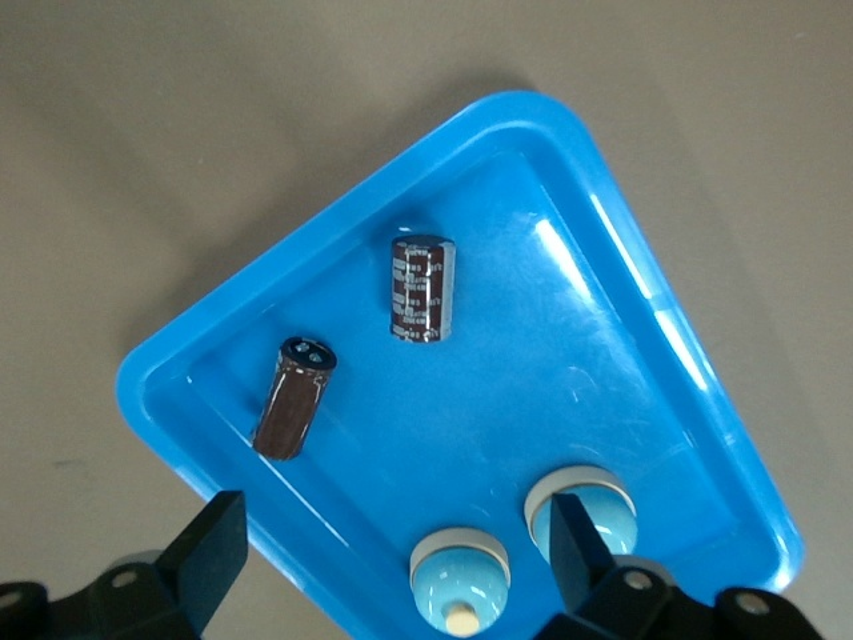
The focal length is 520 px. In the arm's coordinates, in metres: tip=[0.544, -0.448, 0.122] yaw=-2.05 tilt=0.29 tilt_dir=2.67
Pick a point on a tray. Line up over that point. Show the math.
Tray: at (533, 347)
Where the gripper would land: (410, 358)
Offset right in the picture ≈ 0.066 m
Offset up in the picture ≈ 0.005 m
Picture right, in the arm's axes = (cos(yaw), sin(yaw)) = (cos(-2.05), sin(-2.05)) = (-0.461, -0.887)
Picture up, in the arm's axes = (-sin(yaw), cos(yaw)) = (0.887, -0.461)
Move = offset right × picture right + offset up × picture up = 0.066 × (-0.461, -0.887) + 0.005 × (0.887, -0.461) = (-0.026, -0.061) m
Goal = tip + move = (0.544, -0.448) + (-0.026, -0.061) = (0.518, -0.509) m
Length of the move = √((-0.026)² + (-0.061)²) = 0.066 m
Lined up before the move (within 0.02 m)? 0.066 ≥ 0.02, so no
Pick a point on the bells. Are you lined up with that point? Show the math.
Bells: at (460, 580)
Where the gripper would land: (410, 358)
Offset right in the picture ≈ 0.026 m
Offset up in the picture ≈ -0.134 m
Picture right, in the arm's axes = (cos(yaw), sin(yaw)) = (cos(-2.05), sin(-2.05)) = (-0.461, -0.887)
Picture up, in the arm's axes = (-sin(yaw), cos(yaw)) = (0.887, -0.461)
Move = offset right × picture right + offset up × picture up = 0.026 × (-0.461, -0.887) + (-0.134) × (0.887, -0.461) = (-0.131, 0.039) m
Goal = tip + move = (0.544, -0.448) + (-0.131, 0.039) = (0.413, -0.409) m
Length of the move = √((-0.131)² + 0.039²) = 0.137 m
Lined up (within 0.02 m)? 0.137 ≥ 0.02, so no
